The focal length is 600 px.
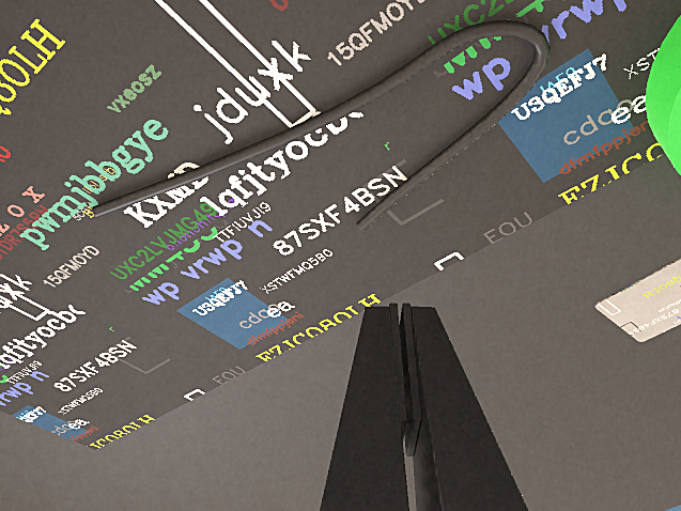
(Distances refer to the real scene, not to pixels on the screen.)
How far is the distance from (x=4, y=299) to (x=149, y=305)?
0.264 ft

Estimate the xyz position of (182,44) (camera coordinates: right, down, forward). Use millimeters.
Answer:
(-61, -81, 232)

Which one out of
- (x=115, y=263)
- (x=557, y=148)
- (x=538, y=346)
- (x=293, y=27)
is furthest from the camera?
(x=538, y=346)

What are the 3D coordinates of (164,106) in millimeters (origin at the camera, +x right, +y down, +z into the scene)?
(-74, -62, 252)

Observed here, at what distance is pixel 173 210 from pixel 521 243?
17.6 cm

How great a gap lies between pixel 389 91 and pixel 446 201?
70 millimetres

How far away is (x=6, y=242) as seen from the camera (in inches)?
12.12

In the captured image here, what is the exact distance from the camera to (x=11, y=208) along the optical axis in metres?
0.29

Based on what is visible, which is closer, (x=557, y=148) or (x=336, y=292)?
(x=557, y=148)

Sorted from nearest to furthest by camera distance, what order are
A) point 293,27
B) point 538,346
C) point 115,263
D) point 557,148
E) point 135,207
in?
point 293,27 < point 557,148 < point 135,207 < point 115,263 < point 538,346

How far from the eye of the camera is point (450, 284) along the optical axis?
1.095 ft

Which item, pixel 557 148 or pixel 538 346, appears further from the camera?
pixel 538 346

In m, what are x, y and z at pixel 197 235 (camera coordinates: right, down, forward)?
(-0.073, -0.010, 0.305)

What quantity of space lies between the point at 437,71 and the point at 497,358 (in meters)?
0.21

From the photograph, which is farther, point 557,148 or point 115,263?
point 115,263

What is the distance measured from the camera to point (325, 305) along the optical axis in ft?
1.13

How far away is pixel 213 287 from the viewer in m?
0.33

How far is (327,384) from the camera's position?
0.41 meters

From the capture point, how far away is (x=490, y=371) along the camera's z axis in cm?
39.5

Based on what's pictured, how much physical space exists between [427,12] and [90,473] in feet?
1.50

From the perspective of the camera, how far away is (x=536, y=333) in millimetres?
366

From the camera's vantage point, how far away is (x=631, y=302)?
0.34 m
